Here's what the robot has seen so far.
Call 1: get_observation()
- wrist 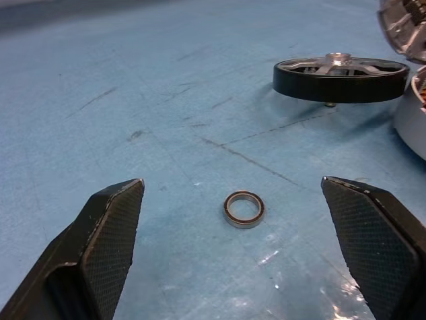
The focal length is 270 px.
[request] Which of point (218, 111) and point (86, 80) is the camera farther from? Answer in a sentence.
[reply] That would be point (86, 80).
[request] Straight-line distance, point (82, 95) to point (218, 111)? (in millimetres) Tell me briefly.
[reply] roughly 123 millimeters
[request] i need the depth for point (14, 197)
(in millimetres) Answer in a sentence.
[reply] It's roughly 156 millimeters from the lens.
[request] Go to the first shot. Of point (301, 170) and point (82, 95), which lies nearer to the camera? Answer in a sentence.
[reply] That's point (301, 170).
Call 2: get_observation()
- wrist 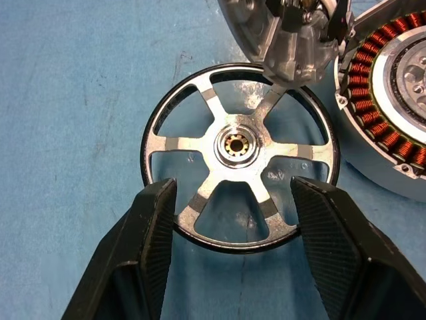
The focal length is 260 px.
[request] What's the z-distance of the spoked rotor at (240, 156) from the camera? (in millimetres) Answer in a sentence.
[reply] The depth is 115 millimeters.
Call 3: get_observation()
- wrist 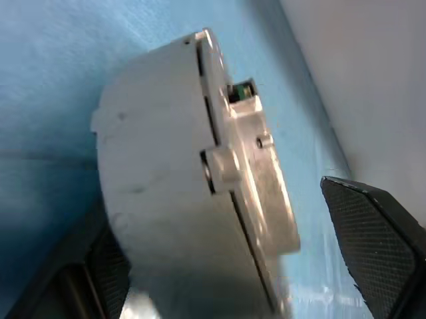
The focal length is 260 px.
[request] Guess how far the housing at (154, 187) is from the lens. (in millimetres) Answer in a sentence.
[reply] It's about 60 millimeters away.
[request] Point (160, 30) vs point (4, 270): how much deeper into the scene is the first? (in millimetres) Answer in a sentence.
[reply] Depth difference is 57 millimeters.
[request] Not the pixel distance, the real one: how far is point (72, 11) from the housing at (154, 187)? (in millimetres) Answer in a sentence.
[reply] I'd say 71 millimeters.
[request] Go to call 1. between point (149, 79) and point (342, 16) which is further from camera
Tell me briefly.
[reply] Point (342, 16), I'd say.
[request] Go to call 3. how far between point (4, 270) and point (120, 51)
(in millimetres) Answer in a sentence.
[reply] That's roughly 80 millimeters.
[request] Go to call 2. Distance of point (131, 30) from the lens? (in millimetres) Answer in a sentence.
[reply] It's roughly 176 millimeters from the lens.
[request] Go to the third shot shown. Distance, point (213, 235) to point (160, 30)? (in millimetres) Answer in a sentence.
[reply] They're about 103 millimeters apart.
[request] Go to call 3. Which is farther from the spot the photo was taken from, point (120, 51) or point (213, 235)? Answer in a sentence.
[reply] Point (120, 51), it's more distant.
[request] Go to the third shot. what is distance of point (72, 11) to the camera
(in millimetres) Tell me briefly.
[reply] Depth: 87 millimeters.
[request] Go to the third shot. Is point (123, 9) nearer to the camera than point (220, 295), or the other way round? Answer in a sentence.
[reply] Point (220, 295) is in front.
